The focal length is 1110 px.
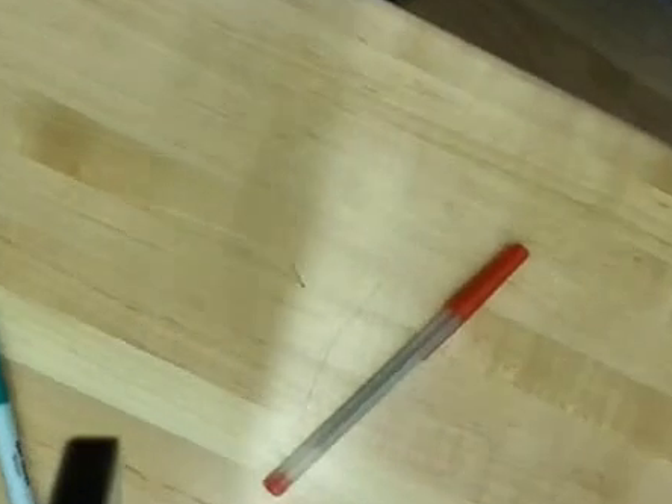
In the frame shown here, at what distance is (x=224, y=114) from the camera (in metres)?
0.47

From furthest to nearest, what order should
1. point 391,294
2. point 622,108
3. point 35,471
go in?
point 622,108, point 391,294, point 35,471

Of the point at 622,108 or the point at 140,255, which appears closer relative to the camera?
the point at 140,255

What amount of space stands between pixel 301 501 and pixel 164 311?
100mm

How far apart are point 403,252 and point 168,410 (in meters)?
0.12

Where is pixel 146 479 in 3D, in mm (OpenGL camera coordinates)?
(-79, -95, -452)

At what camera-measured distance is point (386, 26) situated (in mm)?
484

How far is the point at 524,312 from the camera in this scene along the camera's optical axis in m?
0.49

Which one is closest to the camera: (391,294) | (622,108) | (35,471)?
(35,471)

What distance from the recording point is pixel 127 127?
0.46 m

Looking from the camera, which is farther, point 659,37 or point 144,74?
point 659,37

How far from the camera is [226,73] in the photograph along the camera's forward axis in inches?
18.42

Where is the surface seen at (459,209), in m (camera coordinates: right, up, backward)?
(0.052, 0.017, -0.487)

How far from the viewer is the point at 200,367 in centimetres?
45.9

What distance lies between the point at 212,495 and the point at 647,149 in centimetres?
24.2

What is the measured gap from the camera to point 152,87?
0.46 m

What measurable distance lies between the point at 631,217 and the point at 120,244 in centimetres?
22.3

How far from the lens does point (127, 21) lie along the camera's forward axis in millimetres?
461

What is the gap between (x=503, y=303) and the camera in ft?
1.60

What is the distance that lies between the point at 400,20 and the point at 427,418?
0.556ft

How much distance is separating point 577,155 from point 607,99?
0.42 meters

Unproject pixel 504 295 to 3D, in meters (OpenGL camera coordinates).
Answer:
(0.072, -0.020, -0.489)

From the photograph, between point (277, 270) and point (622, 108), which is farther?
point (622, 108)
